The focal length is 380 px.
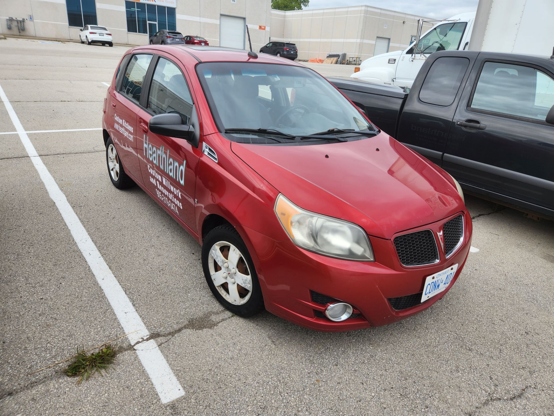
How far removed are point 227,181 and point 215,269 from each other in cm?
68

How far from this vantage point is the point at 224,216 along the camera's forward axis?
241 cm

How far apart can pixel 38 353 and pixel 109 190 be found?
2704 mm

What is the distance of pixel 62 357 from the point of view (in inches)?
86.6

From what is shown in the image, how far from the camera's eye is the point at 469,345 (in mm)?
2506

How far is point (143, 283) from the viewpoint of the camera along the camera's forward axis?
2.93m

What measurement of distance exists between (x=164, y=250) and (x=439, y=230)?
7.51ft

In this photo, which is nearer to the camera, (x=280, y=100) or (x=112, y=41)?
(x=280, y=100)

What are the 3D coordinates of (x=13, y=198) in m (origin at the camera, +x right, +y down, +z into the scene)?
(-2.88, -0.10, 4.18)

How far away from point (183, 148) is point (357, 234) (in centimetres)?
150

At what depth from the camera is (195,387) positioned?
2.08 metres

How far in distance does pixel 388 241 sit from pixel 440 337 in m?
0.98

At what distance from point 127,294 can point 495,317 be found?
8.85 ft

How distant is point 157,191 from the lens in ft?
11.3

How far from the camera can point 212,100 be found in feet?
9.11

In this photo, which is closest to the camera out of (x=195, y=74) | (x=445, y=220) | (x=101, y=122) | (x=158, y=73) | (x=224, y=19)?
(x=445, y=220)

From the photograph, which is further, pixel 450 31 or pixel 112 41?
pixel 112 41

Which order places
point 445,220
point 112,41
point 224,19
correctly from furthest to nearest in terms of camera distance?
point 224,19
point 112,41
point 445,220

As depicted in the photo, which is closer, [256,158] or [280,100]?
[256,158]

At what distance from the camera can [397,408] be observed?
2.03 meters

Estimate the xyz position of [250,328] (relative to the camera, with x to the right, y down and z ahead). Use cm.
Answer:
(-18, 80, 254)

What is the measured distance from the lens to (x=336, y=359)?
233cm

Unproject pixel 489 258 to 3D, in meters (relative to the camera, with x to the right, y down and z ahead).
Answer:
(2.01, 0.48, 3.61)
